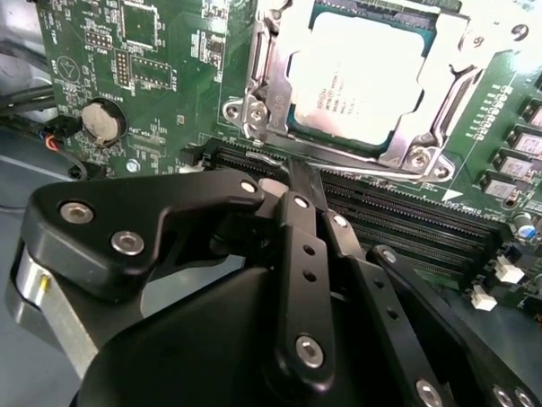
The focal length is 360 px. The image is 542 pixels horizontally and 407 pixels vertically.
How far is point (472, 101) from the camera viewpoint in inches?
5.20

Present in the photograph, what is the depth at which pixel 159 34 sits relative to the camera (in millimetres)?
149

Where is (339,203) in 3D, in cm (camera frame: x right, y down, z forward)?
(3.3, 0.0, 17.0)

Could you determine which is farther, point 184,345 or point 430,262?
point 430,262

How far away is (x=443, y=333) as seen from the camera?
9.7cm

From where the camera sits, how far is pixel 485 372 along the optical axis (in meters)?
0.084

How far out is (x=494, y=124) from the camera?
0.443ft

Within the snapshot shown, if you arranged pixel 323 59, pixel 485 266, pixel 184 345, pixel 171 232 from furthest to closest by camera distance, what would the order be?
1. pixel 485 266
2. pixel 323 59
3. pixel 171 232
4. pixel 184 345

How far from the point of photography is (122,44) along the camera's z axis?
0.513ft

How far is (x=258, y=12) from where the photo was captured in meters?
0.129

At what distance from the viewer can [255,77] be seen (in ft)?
0.469

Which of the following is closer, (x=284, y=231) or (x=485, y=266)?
(x=284, y=231)

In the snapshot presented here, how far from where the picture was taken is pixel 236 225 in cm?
11.1

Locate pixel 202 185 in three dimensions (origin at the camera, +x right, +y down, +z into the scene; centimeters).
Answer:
(-2.0, -0.5, 10.4)

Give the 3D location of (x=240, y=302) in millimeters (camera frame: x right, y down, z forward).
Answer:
(-7, 22, 78)

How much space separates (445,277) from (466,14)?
121 mm

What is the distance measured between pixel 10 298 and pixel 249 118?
10.7cm

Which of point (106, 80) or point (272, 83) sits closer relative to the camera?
point (272, 83)

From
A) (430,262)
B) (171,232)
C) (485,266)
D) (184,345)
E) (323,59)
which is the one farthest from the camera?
(430,262)

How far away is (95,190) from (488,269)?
6.29 inches

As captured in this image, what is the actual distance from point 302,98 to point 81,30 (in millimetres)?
106

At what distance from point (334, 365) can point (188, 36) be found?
0.447 feet

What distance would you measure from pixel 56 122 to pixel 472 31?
0.189 meters
